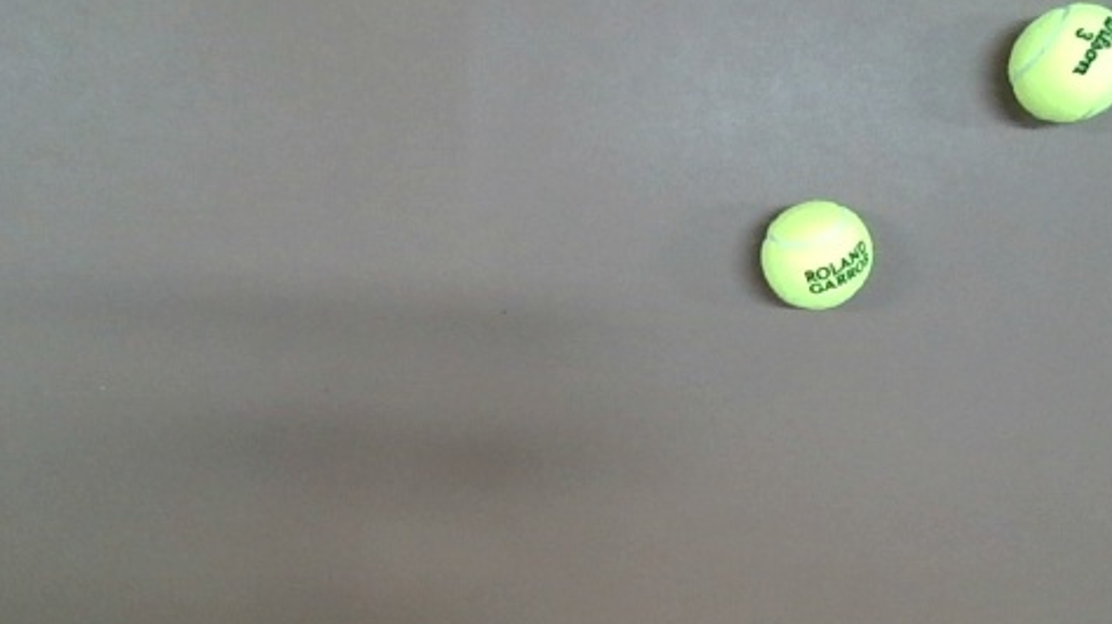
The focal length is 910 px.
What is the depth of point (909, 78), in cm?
58.7
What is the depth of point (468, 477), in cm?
64.5
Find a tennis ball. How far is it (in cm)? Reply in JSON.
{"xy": [1073, 62], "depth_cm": 52.7}
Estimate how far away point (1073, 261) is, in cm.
60.6
